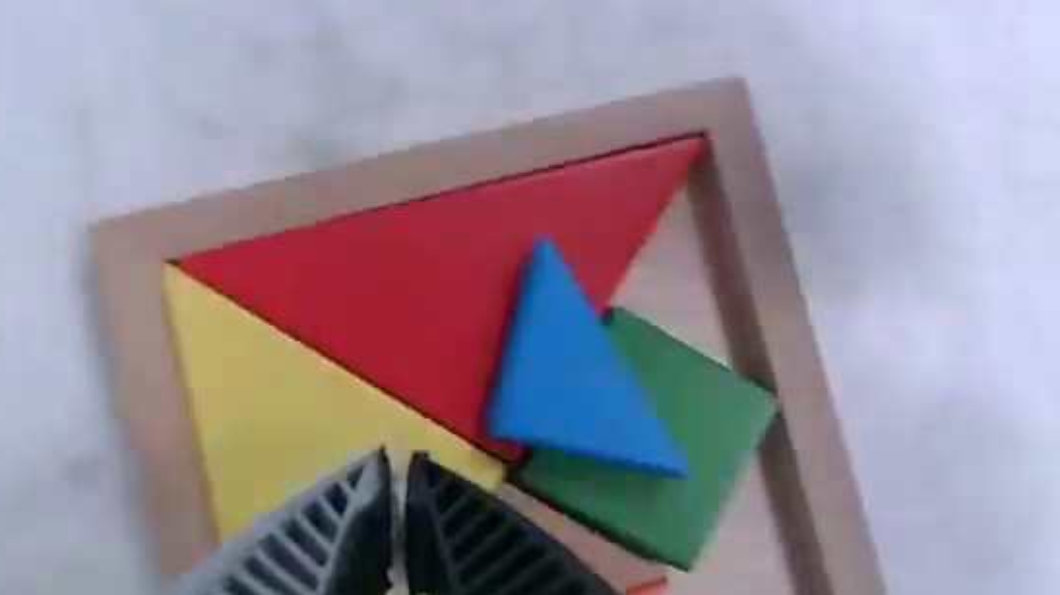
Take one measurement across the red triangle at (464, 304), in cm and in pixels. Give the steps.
Real size ~ 4.5 cm
Edge pixels: (439, 194), (500, 456)
Size in pixels = sqrt((500 - 439)**2 + (456 - 194)**2) = 269 px
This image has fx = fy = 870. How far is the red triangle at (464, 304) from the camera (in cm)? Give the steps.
Distance from the camera = focal length * real size / size in pixels = 870 * 4.5 / 269 = 14.6 cm
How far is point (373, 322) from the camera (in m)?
0.14
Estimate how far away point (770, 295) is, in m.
0.15
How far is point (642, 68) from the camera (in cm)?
16.4
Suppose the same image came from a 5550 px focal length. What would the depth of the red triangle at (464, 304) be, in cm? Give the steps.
Distance from the camera = focal length * real size / size in pixels = 5550 * 4.5 / 269 = 92.8 cm
